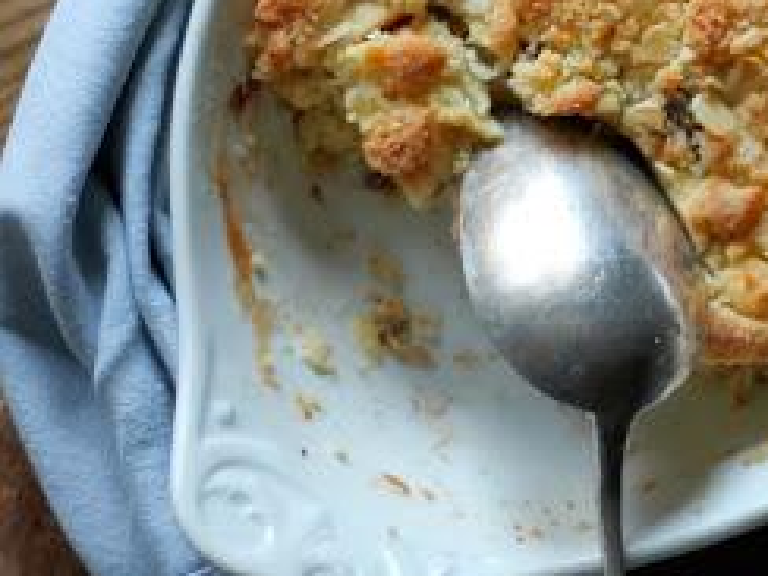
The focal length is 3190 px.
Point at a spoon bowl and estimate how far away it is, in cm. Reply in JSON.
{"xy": [577, 269], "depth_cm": 63.8}
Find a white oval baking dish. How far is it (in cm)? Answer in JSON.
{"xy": [461, 426], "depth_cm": 67.4}
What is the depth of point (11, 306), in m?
0.703
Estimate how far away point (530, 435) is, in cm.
67.2
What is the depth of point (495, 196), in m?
0.650
